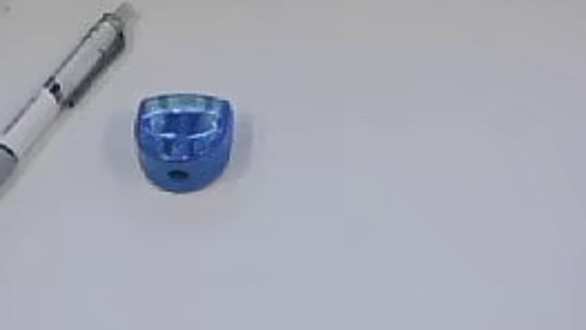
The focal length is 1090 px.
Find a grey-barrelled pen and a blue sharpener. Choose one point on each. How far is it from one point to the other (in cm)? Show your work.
Grey-barrelled pen: at (105, 39), depth ~ 46.6 cm
Blue sharpener: at (183, 128), depth ~ 42.7 cm
Difference in the image plane ~ 5.6 cm
Depth difference = 46.6 - 42.7 = 3.9 cm
Straight-line distance = sqrt(difference in the image plane**2 + depth difference**2) = sqrt(5.6**2 + 3.9**2) = 6.8 cm
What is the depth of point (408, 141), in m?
0.44
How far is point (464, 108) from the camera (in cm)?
45.3
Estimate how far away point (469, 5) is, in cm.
49.3
